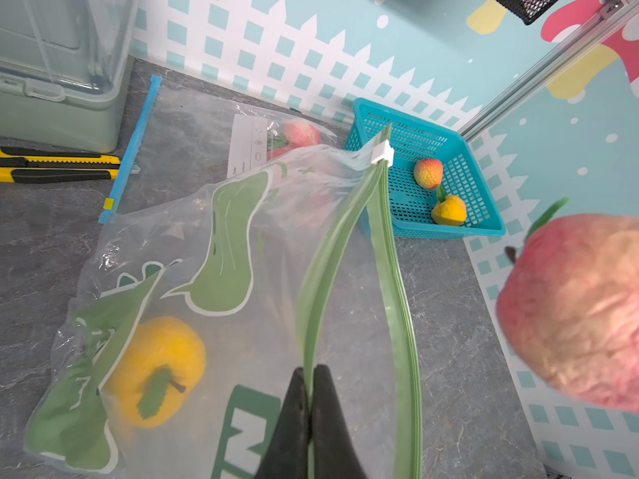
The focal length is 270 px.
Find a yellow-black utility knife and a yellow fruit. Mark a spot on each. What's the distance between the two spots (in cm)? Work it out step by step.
Yellow-black utility knife: at (87, 168), depth: about 33.3 cm
Yellow fruit: at (449, 213), depth: about 60.4 cm
Offset in the image plane: about 59.2 cm
Depth offset = 60.4 - 33.3 = 27.1 cm
Distance = sqrt(offset in the image plane^2 + depth offset^2) = sqrt(59.2^2 + 27.1^2) = 65.1 cm
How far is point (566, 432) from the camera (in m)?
0.527
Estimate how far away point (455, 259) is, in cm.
63.7
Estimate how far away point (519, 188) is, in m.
0.645
